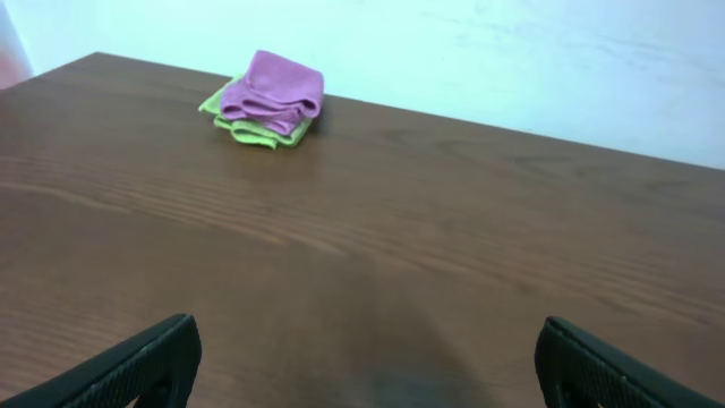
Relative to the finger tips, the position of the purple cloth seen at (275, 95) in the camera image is higher.
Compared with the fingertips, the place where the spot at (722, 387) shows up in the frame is lower.
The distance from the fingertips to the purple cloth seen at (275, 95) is 407 millimetres.
